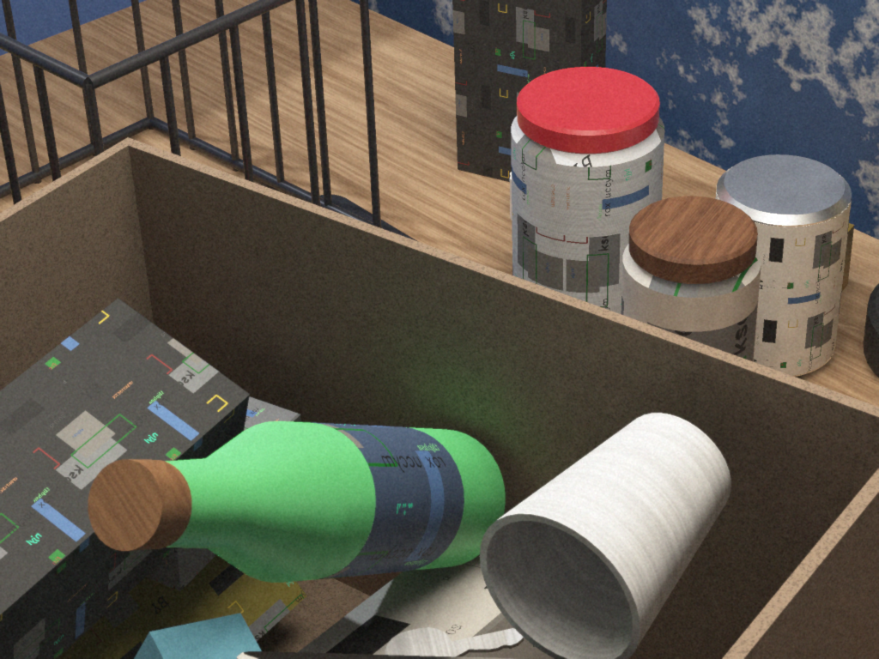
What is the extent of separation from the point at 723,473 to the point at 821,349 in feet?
1.267

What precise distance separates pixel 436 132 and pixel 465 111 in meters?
0.078

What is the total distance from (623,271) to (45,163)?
0.507 metres

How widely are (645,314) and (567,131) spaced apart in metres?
0.134

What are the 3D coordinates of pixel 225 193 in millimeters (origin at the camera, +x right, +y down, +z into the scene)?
(-97, -61, 850)

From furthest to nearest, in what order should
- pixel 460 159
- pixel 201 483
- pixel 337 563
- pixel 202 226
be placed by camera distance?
pixel 460 159 > pixel 202 226 > pixel 337 563 > pixel 201 483

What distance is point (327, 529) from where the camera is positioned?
68.4cm

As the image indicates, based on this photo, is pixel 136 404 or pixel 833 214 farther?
pixel 833 214

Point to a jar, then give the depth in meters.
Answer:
(582, 178), 1.054 meters

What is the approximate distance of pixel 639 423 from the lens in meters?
0.710

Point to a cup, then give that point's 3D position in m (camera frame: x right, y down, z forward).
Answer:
(621, 518), at (0.064, 0.066, 0.658)

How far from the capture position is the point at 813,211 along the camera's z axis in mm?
1018

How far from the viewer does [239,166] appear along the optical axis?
4.216 feet

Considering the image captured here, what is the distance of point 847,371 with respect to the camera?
1082mm

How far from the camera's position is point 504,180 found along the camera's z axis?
1.271 m

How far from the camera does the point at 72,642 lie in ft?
2.497

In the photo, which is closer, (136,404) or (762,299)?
(136,404)

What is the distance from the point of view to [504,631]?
0.745 metres

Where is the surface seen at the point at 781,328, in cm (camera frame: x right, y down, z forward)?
(19.1, -0.1, 105.3)
